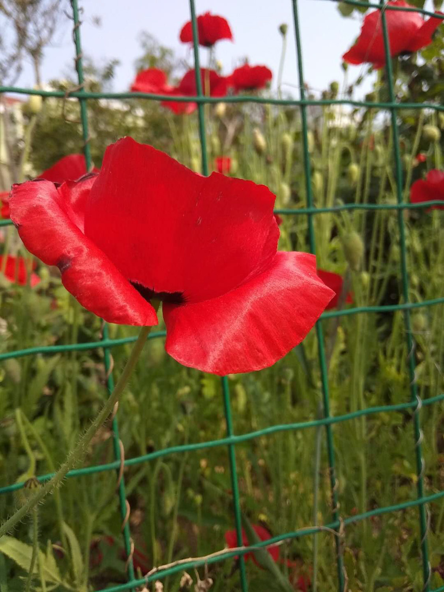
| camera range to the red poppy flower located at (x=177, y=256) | 0.221 m |
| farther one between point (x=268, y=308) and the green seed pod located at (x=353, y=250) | the green seed pod located at (x=353, y=250) |
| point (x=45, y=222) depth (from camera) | 0.209 m |
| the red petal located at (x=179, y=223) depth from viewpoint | 0.219 m |
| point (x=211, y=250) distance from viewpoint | 0.222 m |
